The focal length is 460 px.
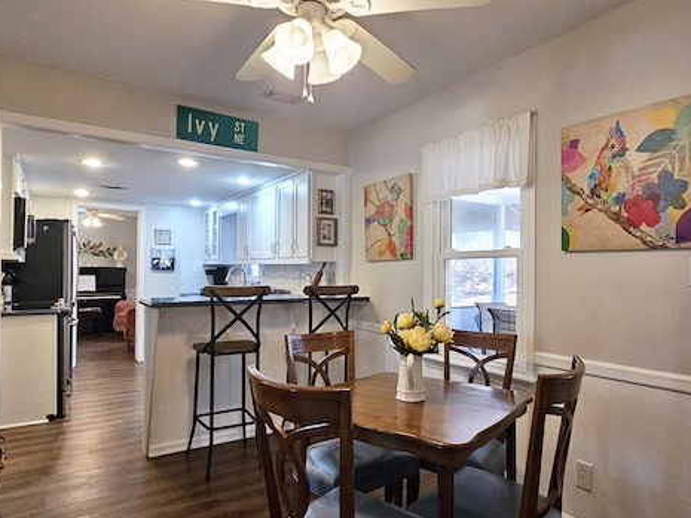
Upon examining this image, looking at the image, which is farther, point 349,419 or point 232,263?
point 232,263

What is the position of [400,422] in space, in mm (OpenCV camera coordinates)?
(183, 538, 1487)

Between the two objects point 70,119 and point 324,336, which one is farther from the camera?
point 70,119

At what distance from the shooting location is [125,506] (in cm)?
247

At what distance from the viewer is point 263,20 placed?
2208mm

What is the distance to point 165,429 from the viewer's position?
10.6 ft

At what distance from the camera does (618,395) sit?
1.98m

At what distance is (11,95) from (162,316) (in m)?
1.57

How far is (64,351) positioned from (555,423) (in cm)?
392

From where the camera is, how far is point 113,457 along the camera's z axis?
10.3 feet

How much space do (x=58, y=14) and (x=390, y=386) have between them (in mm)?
2355

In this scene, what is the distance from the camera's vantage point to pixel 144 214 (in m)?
7.33

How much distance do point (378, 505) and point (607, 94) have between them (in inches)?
79.3

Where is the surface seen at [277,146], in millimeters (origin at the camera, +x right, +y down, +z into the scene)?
(-533, -891, 3633)

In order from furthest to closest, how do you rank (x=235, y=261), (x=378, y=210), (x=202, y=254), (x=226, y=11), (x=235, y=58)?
(x=202, y=254)
(x=235, y=261)
(x=378, y=210)
(x=235, y=58)
(x=226, y=11)

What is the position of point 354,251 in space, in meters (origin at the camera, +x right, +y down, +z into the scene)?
(0.08, -0.06, 3.94)

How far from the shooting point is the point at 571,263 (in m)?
2.20

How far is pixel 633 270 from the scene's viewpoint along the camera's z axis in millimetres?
1934

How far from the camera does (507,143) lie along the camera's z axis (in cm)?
248

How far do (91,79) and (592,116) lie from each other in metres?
2.94

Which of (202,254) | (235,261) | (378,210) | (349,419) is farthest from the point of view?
(202,254)

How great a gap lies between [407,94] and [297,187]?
1.74 metres

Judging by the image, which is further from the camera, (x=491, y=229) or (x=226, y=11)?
(x=491, y=229)
